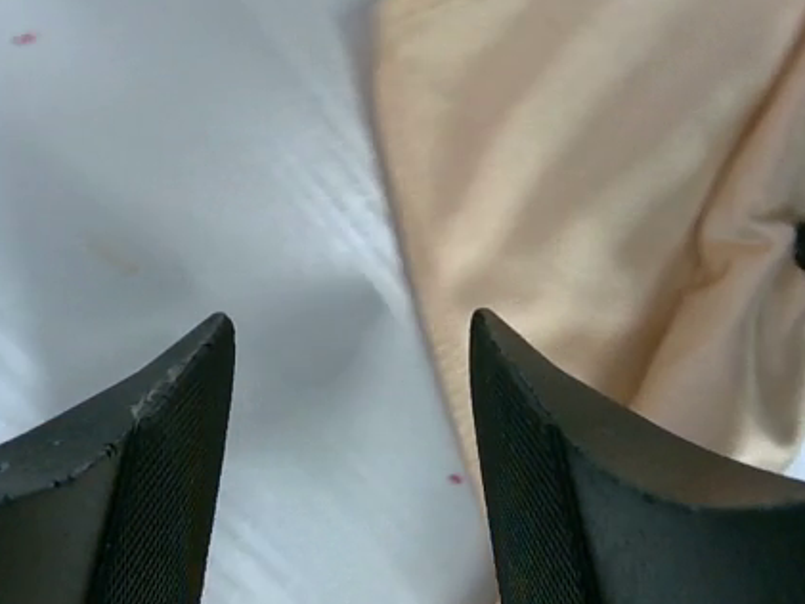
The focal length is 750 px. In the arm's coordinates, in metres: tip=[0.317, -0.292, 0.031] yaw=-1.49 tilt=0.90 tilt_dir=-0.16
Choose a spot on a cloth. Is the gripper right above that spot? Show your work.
Cloth: at (620, 102)
Where the gripper would land: (320, 313)
Offset right in the picture ≈ 0.079 m
Offset up in the picture ≈ 0.051 m
Picture right, in the arm's axes = (cos(yaw), sin(yaw)) = (cos(-1.49), sin(-1.49)) = (0.081, -0.997)
Picture up, in the arm's axes = (-sin(yaw), cos(yaw)) = (0.997, 0.081)
Move = offset right * picture right + offset up * picture up = 0.079 * (0.081, -0.997) + 0.051 * (0.997, 0.081) = (0.057, -0.075) m
Goal = tip + move = (0.317, -0.292) + (0.057, -0.075) = (0.374, -0.367) m
Distance to move = sqrt(0.057^2 + (-0.075)^2) = 0.094 m
Lined up (within 0.02 m)? 0.094 >= 0.02, so no
